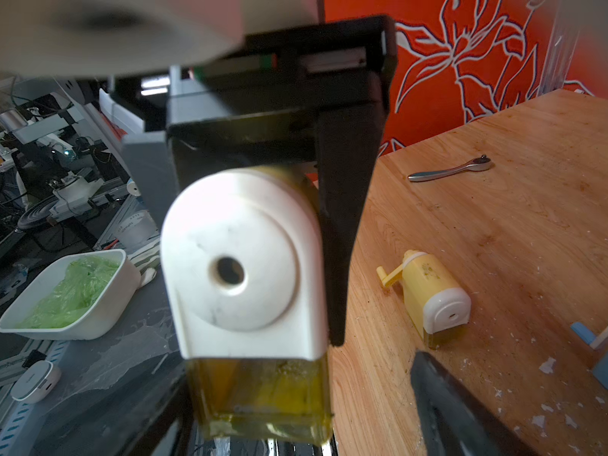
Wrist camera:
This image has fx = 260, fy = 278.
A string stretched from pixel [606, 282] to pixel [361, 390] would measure 31.0 cm.
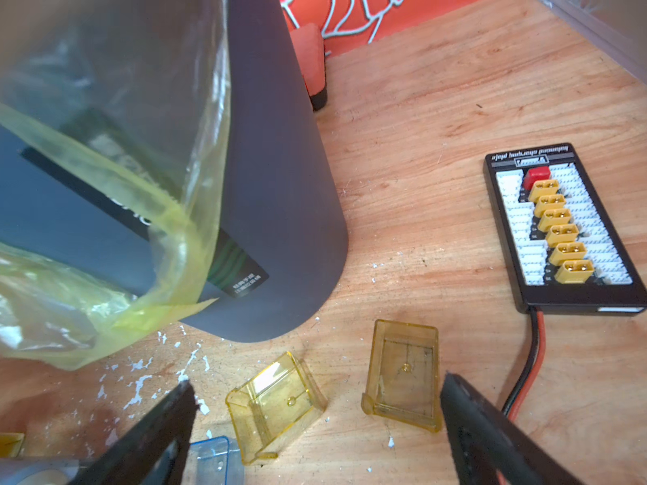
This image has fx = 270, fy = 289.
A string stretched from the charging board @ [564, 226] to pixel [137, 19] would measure 26.9 cm.
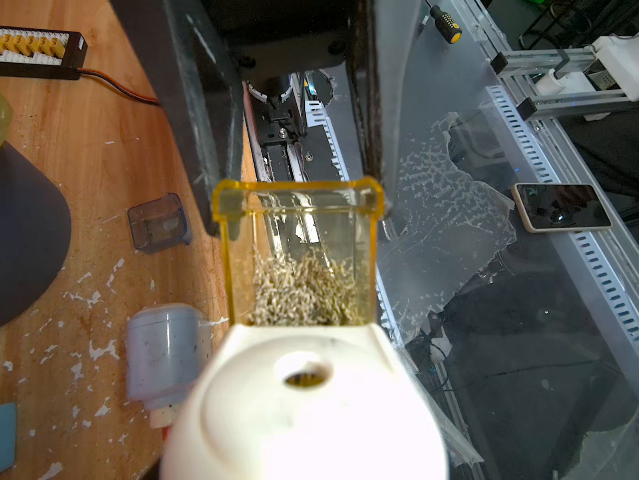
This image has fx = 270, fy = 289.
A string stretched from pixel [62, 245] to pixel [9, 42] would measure 29.1 cm.
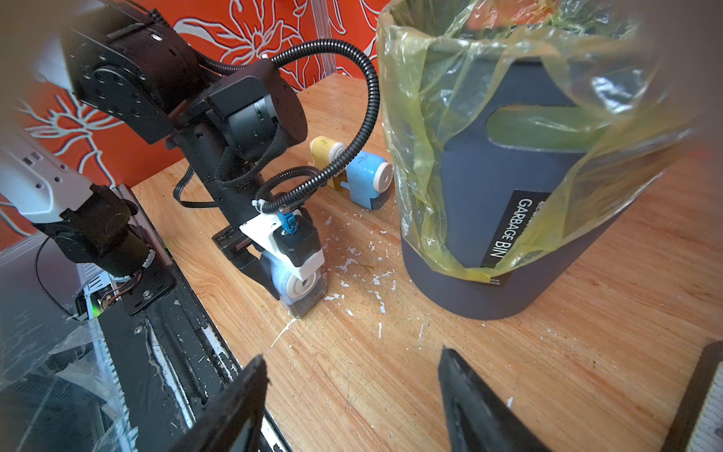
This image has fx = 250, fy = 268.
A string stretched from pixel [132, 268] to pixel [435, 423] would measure 49.2 cm.
